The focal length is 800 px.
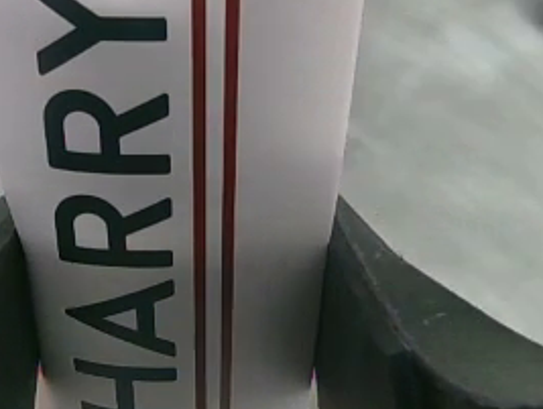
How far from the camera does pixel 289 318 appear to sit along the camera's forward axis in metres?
0.126

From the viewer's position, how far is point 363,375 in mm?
88

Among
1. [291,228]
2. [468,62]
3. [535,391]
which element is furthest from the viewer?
[468,62]

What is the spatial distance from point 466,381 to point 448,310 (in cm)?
2.8

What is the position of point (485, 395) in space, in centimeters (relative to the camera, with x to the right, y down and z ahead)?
(1.3, 1.1, 5.0)

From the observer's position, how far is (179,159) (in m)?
0.105

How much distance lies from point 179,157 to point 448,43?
0.777 feet

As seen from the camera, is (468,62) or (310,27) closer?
(310,27)

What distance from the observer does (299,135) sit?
108mm

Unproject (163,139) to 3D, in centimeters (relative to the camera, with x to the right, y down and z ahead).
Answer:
(-1.4, -0.9, 10.3)

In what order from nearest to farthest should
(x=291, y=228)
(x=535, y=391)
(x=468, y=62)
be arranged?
(x=535, y=391) < (x=291, y=228) < (x=468, y=62)

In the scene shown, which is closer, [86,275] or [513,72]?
[86,275]

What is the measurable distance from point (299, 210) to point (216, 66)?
0.027 metres

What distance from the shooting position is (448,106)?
0.327 metres

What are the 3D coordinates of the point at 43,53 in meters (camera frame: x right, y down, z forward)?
(-0.029, -0.019, 0.097)

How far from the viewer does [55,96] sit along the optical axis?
0.100 m

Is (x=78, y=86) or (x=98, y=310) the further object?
(x=98, y=310)

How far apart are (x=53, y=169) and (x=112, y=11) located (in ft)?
0.082

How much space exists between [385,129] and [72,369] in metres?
0.216

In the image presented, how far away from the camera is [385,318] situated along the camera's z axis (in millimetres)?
89

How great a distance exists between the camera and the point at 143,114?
0.101 meters

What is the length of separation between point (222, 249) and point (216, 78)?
1.04 inches

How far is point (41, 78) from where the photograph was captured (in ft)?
0.325
